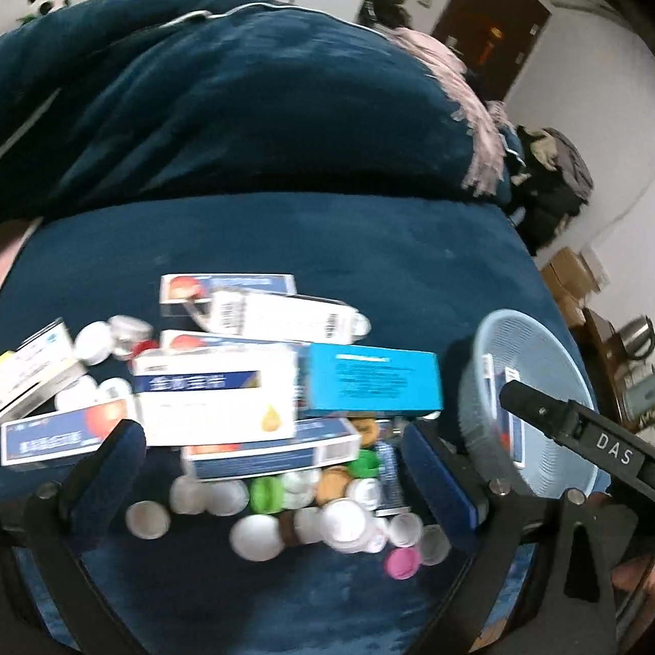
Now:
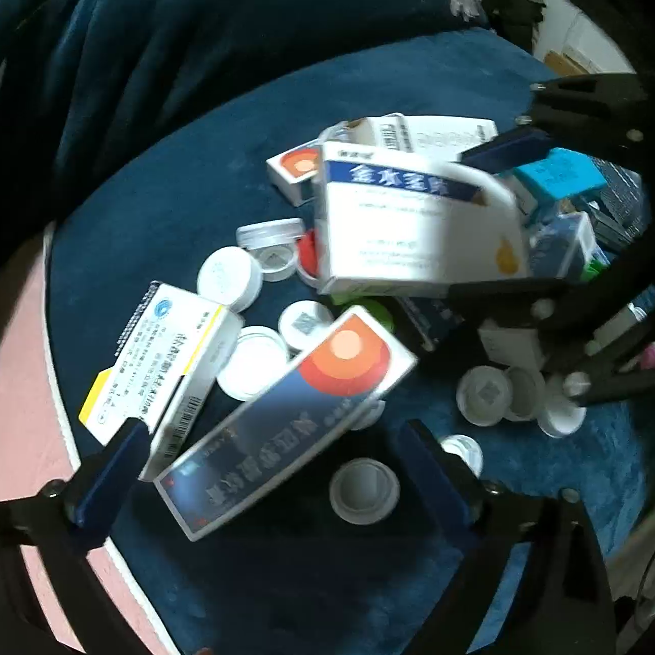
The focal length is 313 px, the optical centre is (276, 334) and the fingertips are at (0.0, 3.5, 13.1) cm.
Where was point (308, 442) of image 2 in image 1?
[70, 447]
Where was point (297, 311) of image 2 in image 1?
[112, 383]
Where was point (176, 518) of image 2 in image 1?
[2, 448]
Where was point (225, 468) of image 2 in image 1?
[33, 436]
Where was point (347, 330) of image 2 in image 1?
[116, 404]
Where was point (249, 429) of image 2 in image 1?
[51, 425]
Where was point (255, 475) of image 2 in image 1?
[43, 448]
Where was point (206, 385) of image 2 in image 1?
[50, 394]
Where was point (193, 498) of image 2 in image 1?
[14, 443]
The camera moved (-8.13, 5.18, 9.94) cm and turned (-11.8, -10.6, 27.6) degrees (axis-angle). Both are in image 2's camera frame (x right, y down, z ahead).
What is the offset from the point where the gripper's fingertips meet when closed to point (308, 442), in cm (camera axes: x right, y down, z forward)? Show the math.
Same point in image 1: (70, 447)
Lens distortion: too large to triangulate
Depth by eye ≈ 12.0 cm
Right of the camera ≈ 1.3 cm
Down from the camera ≈ 4.3 cm
Offset = (right, down, depth) - fingertips = (1.3, 4.3, 12.0) - (0.0, 3.5, 13.1) = (1.3, 0.8, -1.1) cm
If I closed now, would that point be between the fingertips? yes
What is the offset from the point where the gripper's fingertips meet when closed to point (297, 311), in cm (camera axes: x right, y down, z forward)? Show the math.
Same point in image 1: (112, 383)
Lens distortion: too large to triangulate
Depth by eye ≈ 16.6 cm
Right of the camera = (x - centre x) × depth / focal length = (297 - 276) × 16.6 / 313 = 1.1 cm
Down from the camera = (y - centre y) × depth / focal length = (311 - 334) × 16.6 / 313 = -1.2 cm
Offset = (right, down, depth) - fingertips = (1.1, -1.2, 16.6) - (0.0, 3.5, 13.1) = (1.1, -4.7, 3.5) cm
If I closed now, would that point be between the fingertips? no
